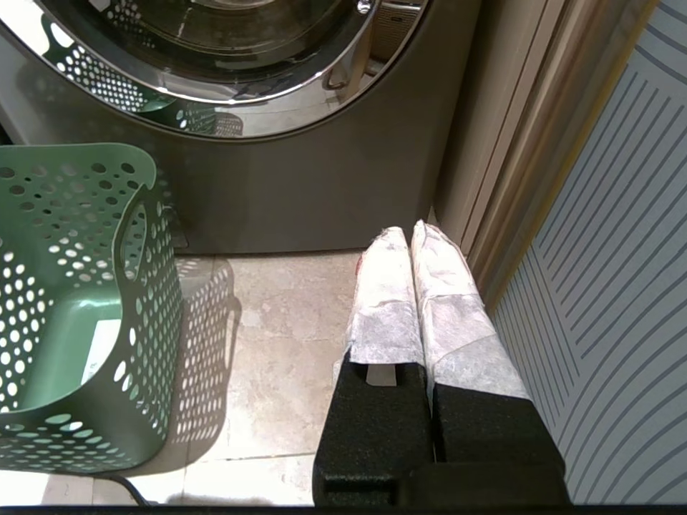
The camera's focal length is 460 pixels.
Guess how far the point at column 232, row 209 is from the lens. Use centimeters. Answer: Around 79.3cm
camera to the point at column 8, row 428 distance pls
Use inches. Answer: Around 18.4in
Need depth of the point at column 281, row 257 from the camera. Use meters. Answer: Around 0.941m
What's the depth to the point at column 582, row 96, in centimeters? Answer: Around 29.9cm
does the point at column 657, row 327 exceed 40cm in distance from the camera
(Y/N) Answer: N
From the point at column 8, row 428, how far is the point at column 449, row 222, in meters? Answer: Around 0.712m
